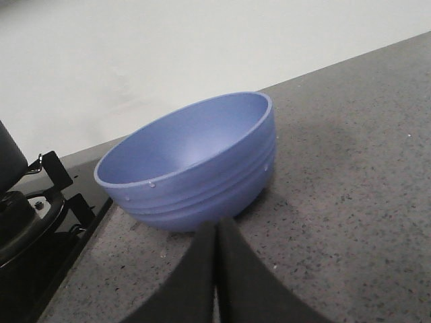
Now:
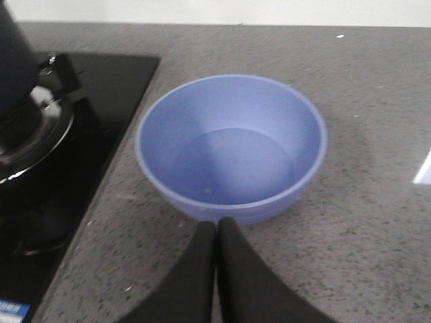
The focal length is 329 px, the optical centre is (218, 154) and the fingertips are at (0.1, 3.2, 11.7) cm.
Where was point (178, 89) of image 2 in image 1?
[138, 130]
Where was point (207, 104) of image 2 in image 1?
[172, 140]
